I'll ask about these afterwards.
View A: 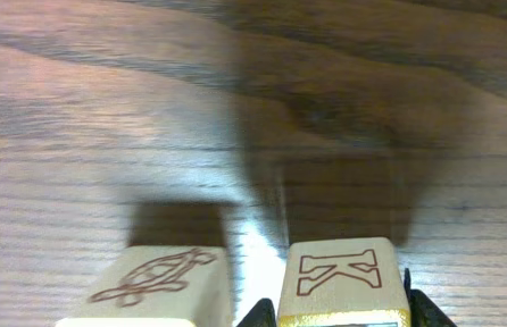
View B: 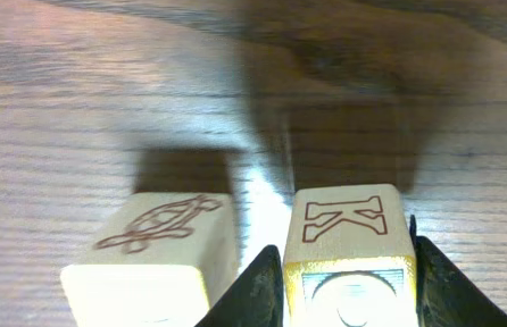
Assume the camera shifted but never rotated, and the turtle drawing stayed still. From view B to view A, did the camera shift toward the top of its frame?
yes
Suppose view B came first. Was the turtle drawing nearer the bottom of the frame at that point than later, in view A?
no
